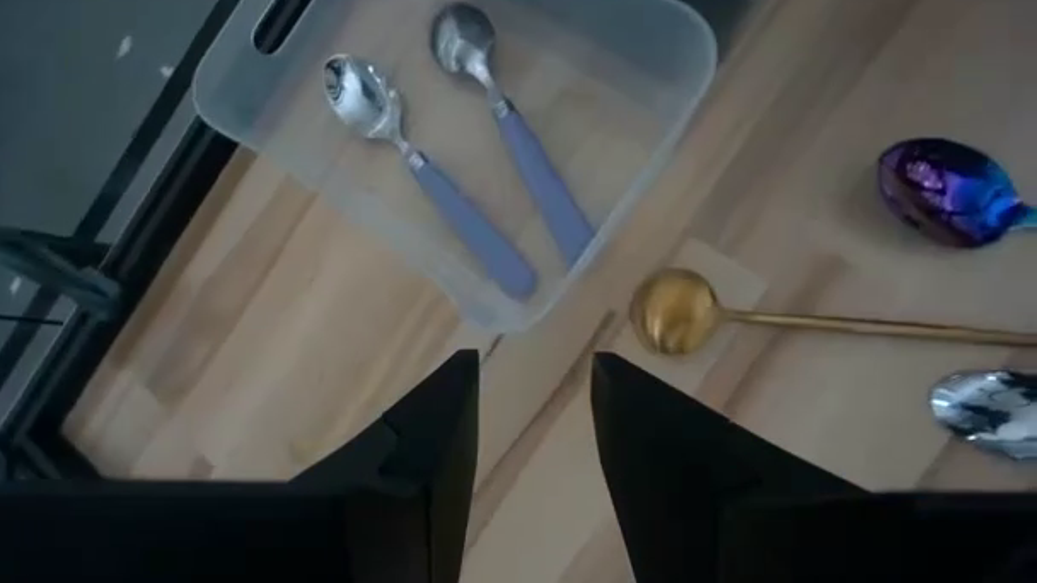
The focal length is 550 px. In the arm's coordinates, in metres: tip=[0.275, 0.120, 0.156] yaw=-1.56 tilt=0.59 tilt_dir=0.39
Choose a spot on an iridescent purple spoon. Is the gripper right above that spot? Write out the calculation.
Iridescent purple spoon: at (944, 184)
Where the gripper would land: (602, 390)
Offset right in the image ≈ 0.140 m
Offset up in the image ≈ 0.078 m
Image right, in the arm's axes = (cos(yaw), sin(yaw)) = (cos(-1.56), sin(-1.56)) = (0.011, -1.000)
Image up, in the arm's axes = (-sin(yaw), cos(yaw)) = (1.000, 0.011)
Move = offset right × image right + offset up × image up = 0.140 × (0.011, -1.000) + 0.078 × (1.000, 0.011) = (0.080, -0.139) m
New position = tip + move = (0.275, 0.120) + (0.080, -0.139) = (0.355, -0.019) m
Length of the move = √(0.080² + (-0.139)²) = 0.160 m
Lined up (within 0.02 m)? 0.160 ≥ 0.02, so no
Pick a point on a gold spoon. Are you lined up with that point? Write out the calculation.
Gold spoon: at (679, 312)
Where the gripper would land: (602, 390)
Offset right in the image ≈ 0.037 m
Offset up in the image ≈ 0.035 m
Image right, in the arm's axes = (cos(yaw), sin(yaw)) = (cos(-1.56), sin(-1.56)) = (0.011, -1.000)
Image up, in the arm's axes = (-sin(yaw), cos(yaw)) = (1.000, 0.011)
Move = offset right × image right + offset up × image up = 0.037 × (0.011, -1.000) + 0.035 × (1.000, 0.011) = (0.035, -0.037) m
New position = tip + move = (0.275, 0.120) + (0.035, -0.037) = (0.310, 0.083) m
Length of the move = √(0.035² + (-0.037)²) = 0.051 m
Lined up (within 0.02 m)? 0.051 ≥ 0.02, so no
